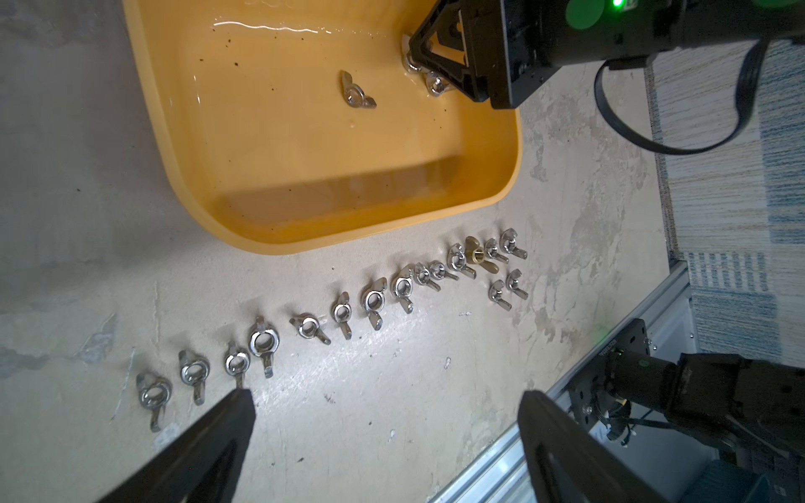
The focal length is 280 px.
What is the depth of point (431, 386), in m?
0.272
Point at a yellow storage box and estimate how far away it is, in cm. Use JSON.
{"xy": [304, 209], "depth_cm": 21.3}
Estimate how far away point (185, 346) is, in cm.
18.3
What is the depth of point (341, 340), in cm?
23.1
